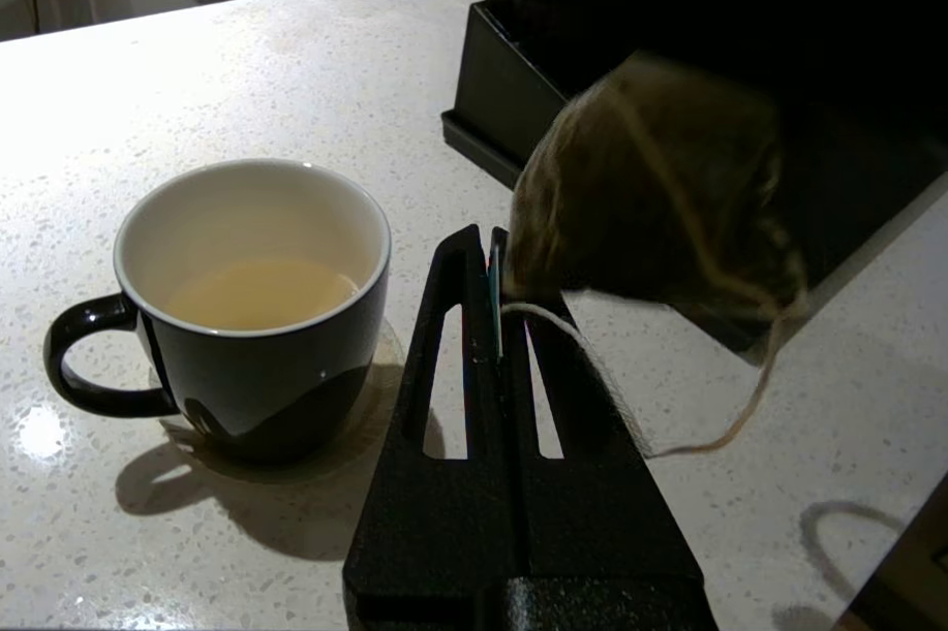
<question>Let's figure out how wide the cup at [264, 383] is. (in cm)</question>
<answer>9</answer>
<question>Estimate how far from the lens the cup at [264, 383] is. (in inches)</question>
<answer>9</answer>
